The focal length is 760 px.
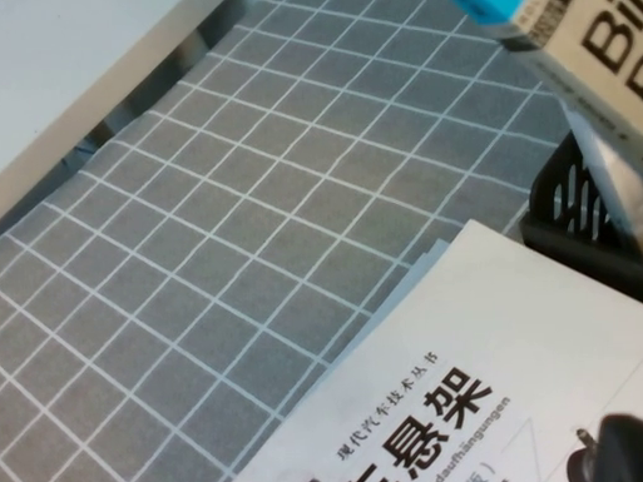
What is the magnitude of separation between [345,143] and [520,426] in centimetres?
30.5

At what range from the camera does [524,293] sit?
338 mm

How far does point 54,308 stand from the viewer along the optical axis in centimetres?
56.3

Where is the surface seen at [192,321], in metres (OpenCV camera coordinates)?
(-0.085, 0.053, 0.504)

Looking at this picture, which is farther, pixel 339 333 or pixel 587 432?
pixel 339 333

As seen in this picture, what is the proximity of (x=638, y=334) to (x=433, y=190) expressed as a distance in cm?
21.5

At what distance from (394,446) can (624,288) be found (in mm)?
119

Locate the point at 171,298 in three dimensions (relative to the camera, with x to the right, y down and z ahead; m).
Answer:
(-0.103, 0.040, 0.525)

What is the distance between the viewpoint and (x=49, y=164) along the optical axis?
2.496ft

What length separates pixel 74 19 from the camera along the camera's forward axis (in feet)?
2.579

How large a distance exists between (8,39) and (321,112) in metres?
0.338

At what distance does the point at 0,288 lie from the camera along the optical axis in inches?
23.66

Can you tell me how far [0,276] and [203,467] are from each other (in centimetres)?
28.0

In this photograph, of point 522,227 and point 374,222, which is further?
point 374,222

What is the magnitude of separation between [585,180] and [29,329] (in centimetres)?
39.8

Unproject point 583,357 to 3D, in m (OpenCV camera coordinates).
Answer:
(0.107, 0.048, 0.307)

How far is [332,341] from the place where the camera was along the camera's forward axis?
0.449 m

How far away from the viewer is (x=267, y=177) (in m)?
0.569

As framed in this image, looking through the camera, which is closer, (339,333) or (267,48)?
(339,333)

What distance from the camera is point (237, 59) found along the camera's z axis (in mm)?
688

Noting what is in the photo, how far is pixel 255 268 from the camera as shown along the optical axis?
1.685 ft

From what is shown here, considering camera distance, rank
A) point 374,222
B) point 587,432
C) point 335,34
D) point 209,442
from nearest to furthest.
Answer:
point 587,432 < point 209,442 < point 374,222 < point 335,34

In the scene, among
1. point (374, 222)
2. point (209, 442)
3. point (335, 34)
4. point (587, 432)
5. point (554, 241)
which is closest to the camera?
point (587, 432)
